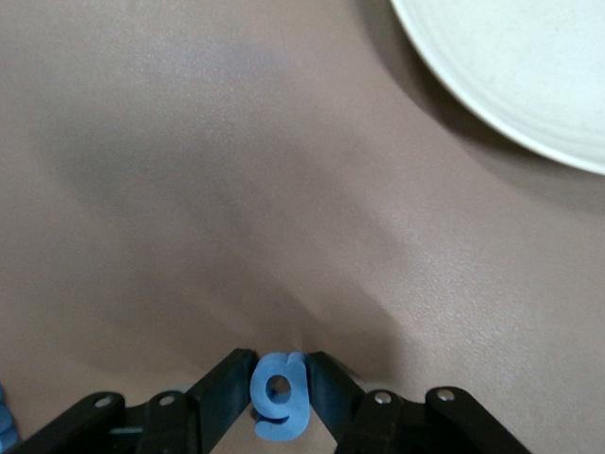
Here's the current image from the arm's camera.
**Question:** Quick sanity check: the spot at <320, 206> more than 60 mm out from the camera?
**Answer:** Yes

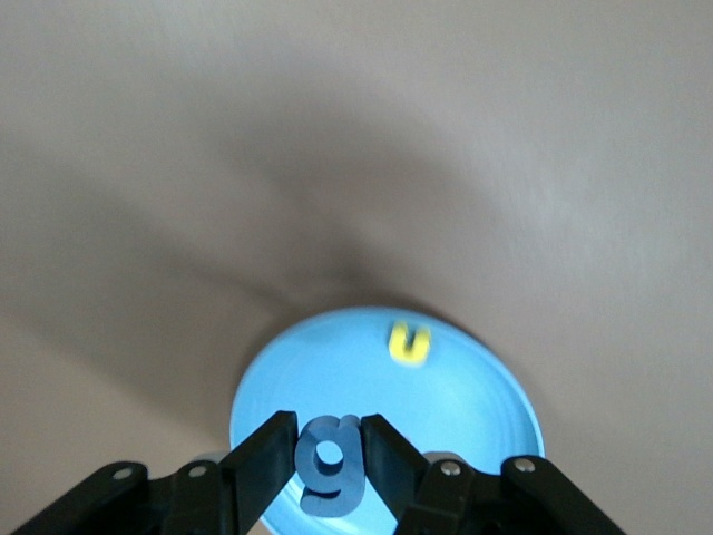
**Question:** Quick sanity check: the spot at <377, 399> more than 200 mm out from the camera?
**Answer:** Yes

